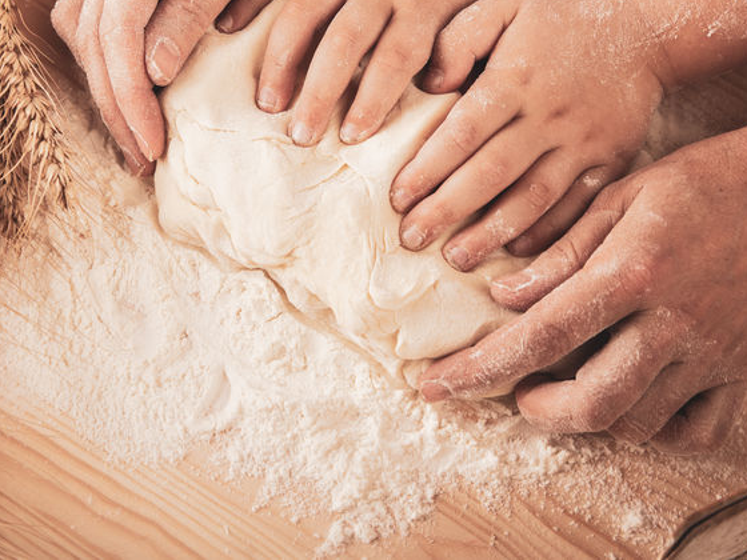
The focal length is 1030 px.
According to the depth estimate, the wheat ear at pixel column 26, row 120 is 383 millimeters from the camera.
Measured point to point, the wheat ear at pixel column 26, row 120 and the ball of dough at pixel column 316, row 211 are 114 millimeters apart.
